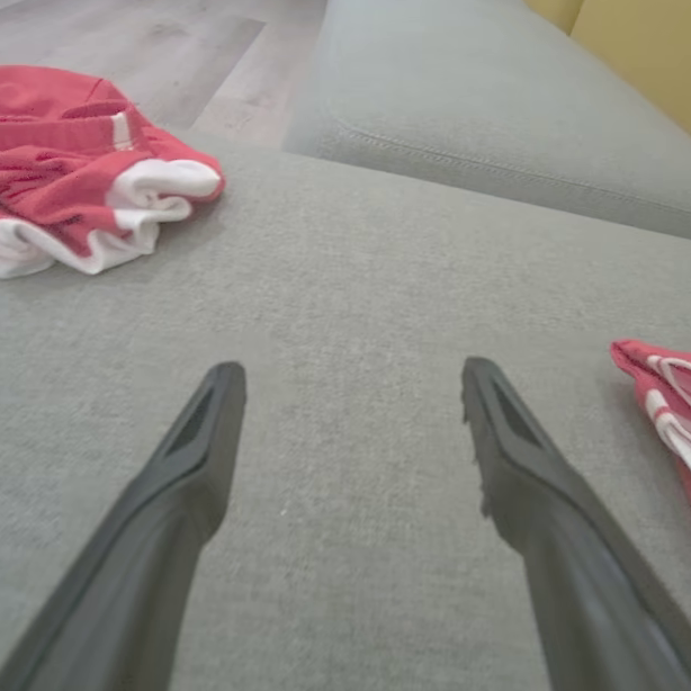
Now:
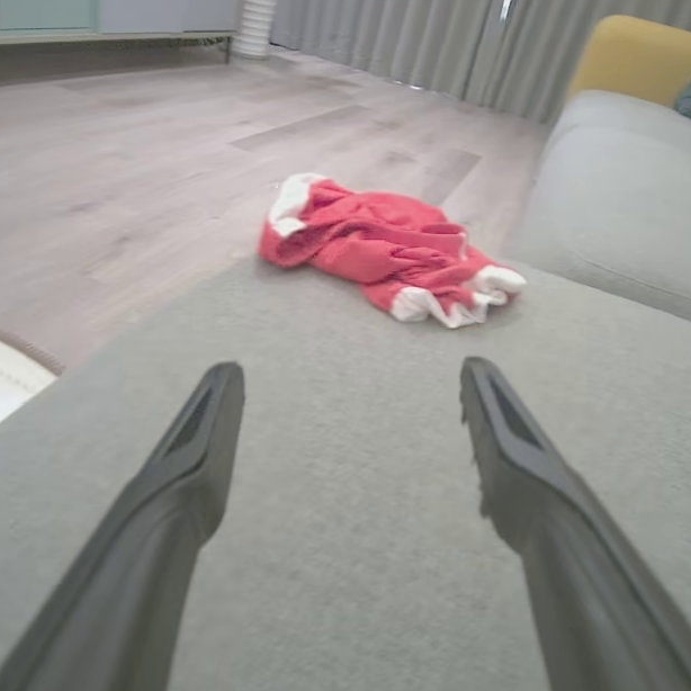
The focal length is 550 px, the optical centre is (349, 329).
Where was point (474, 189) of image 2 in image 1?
[259, 61]
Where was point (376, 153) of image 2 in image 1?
[137, 28]
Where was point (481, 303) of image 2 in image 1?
[133, 224]
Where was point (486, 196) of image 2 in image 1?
[275, 68]
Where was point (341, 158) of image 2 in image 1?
[90, 37]
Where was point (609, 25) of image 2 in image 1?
out of view
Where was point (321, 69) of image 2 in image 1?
out of view
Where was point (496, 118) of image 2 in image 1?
out of view
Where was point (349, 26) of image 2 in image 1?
out of view
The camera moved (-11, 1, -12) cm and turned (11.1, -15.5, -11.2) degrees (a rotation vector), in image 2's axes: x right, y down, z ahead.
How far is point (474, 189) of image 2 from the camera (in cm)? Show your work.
Match in image 1: (259, 61)
Lens distortion: small
Corrected for the turn = (259, 61) rotated by (-11.1, 15.5, 11.2) degrees = (450, 185)
Disparity in x = 450 - 474 = -24 px
Pixels from centre = 450 - 349 = 101 px
Depth = (focal length * move right - pixels from centre * move ahead) / disparity = (550 * (-11) - 101 * (-12)) / (-24) = (-6050 - (-1212)) / (-24) = -4838 / (-24) = 201.6 cm
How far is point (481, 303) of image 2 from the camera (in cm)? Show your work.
Match in image 1: (133, 224)
Lens distortion: small
Corrected for the turn = (133, 224) rotated by (-11.1, 15.5, 11.2) degrees = (306, 312)
Disparity in x = 306 - 481 = -175 px
Pixels from centre = 306 - 349 = -43 px
Depth = (focal length * move right - pixels from centre * move ahead) / disparity = (550 * (-11) - (-43) * (-12)) / (-175) = (-6050 - 516) / (-175) = -6566 / (-175) = 37.5 cm
